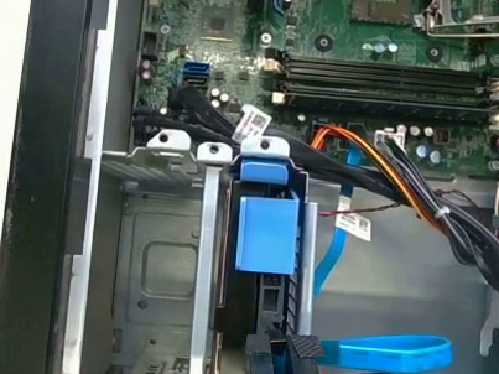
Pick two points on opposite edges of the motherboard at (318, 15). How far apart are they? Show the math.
Actual size: about 22.6 cm
Edges: (146, 11), (494, 21)
Size in pixels = sqrt((494 - 146)^2 + (21 - 11)^2) = 348 px
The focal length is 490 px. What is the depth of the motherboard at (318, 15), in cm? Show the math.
Distance from the camera = focal length * actual size / size in pixels = 490 * 22.6 / 348 = 31.8 cm
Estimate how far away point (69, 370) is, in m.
0.157
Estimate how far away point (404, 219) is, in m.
0.336
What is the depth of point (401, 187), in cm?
26.7
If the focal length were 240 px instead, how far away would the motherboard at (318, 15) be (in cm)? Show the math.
Distance from the camera = focal length * actual size / size in pixels = 240 * 22.6 / 348 = 15.6 cm
